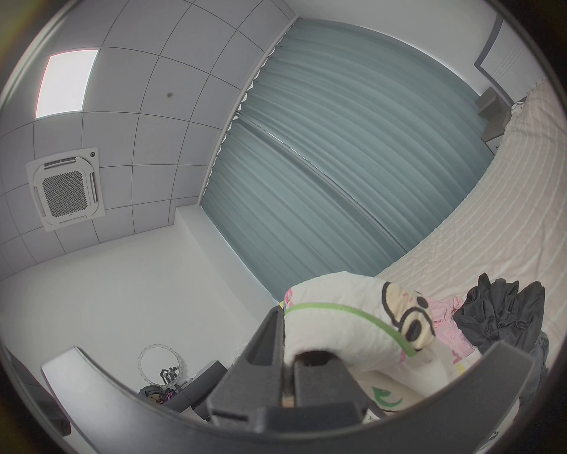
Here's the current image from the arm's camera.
Depth comparison of the spot at <203, 100> and the spot at <168, 193>: the farther is the spot at <168, 193>.
The depth at the spot at <228, 202> is 2.17 metres.
The straight-line distance between the spot at <188, 239> and the spot at <168, 193> is 0.77 metres.
Out of the spot at <211, 323> and the spot at <188, 239>, closest to the camera is the spot at <211, 323>.
Weighing the spot at <169, 233> against the spot at <352, 213> for camera distance, the nearer is the spot at <352, 213>.
Between the spot at <169, 233> and the spot at <228, 202>, the distance is 1.23 metres.
As the crow flies, the spot at <352, 213> to the spot at <203, 100> is 2.07 metres.
